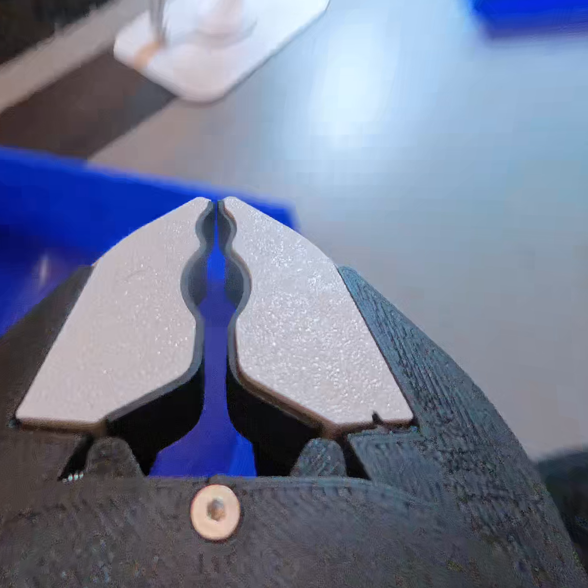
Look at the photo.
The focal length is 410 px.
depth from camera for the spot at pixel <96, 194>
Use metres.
0.252
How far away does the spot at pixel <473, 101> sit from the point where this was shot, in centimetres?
40.1
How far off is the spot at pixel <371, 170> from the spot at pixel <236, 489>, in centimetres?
34.6
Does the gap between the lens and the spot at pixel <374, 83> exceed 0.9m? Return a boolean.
false
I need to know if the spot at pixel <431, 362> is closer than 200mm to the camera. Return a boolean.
true
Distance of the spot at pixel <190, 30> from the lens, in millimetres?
417
